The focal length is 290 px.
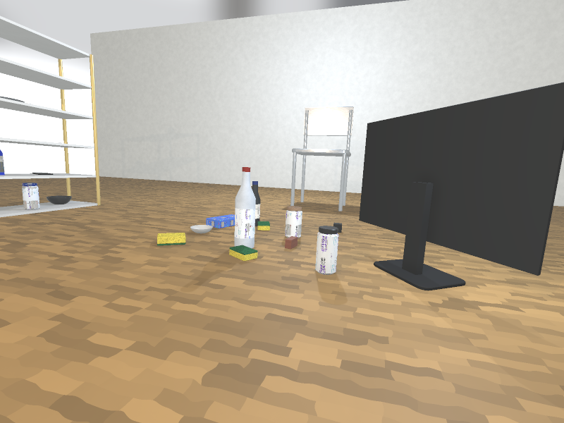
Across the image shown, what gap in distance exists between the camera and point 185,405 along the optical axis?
361 mm

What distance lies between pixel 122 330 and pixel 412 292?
0.67 m

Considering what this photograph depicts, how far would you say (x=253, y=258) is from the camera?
0.94 meters

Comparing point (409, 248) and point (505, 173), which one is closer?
point (505, 173)

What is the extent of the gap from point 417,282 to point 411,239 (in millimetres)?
133

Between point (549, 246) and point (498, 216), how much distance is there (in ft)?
3.37

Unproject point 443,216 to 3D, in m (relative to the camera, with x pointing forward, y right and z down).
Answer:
(0.781, 0.442, 0.014)

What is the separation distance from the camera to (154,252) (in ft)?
3.20

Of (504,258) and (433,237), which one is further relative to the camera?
(433,237)

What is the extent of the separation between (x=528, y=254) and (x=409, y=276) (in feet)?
0.95

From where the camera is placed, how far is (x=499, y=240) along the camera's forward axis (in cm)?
64.6

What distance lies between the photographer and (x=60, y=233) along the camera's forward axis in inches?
45.57

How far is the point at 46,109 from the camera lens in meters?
1.57

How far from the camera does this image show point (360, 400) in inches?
15.06

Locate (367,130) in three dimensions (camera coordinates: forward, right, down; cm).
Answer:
(108.2, 32.5, -30.6)

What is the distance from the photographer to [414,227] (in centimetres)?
84.0

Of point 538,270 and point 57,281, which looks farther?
point 57,281
